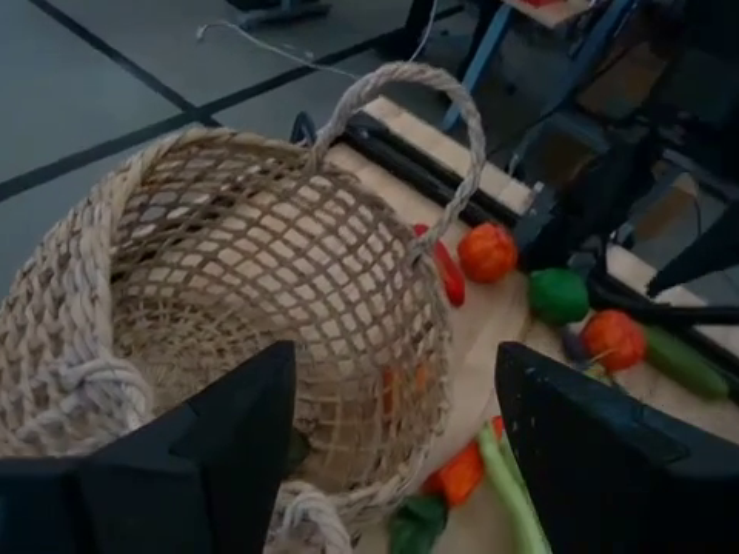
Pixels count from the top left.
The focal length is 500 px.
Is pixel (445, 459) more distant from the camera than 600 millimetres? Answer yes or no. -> No
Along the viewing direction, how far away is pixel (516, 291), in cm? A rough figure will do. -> About 69 centimetres
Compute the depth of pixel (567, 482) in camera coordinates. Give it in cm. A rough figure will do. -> About 8 centimetres
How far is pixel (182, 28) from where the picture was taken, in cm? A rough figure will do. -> About 251 centimetres
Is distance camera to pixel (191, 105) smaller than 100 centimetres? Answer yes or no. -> No
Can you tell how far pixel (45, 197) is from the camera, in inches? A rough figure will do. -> About 60 inches
